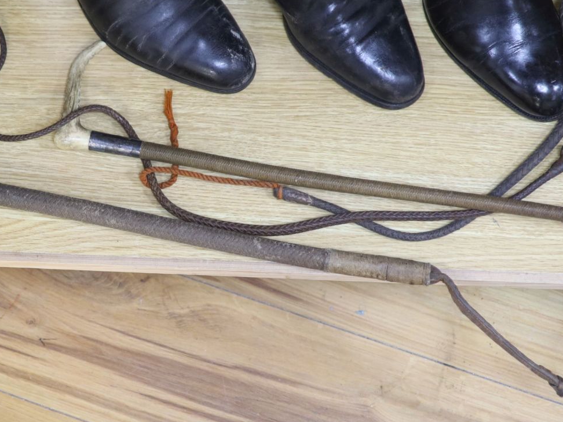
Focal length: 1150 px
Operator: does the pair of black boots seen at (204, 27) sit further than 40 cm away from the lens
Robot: yes
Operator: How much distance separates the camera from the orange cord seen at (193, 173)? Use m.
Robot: Roughly 0.98 m from the viewpoint.
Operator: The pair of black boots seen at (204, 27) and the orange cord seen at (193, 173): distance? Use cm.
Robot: Estimated: 12 cm.
